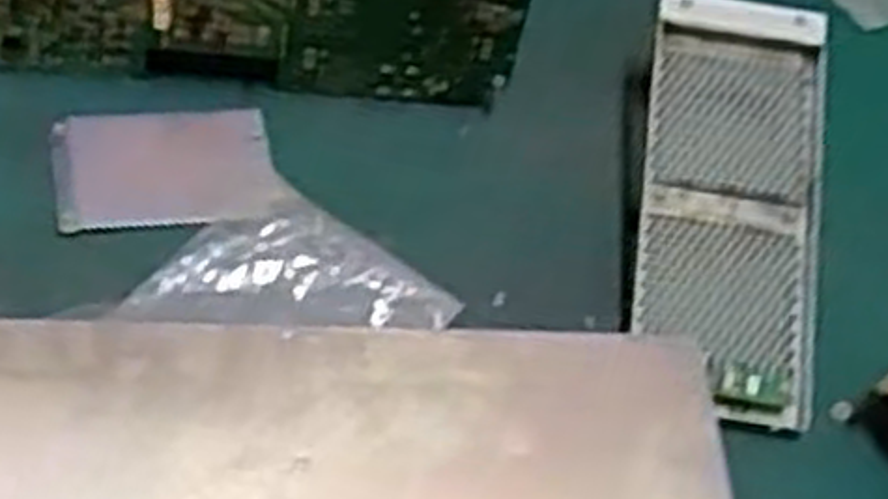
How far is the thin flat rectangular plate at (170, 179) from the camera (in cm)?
73.2
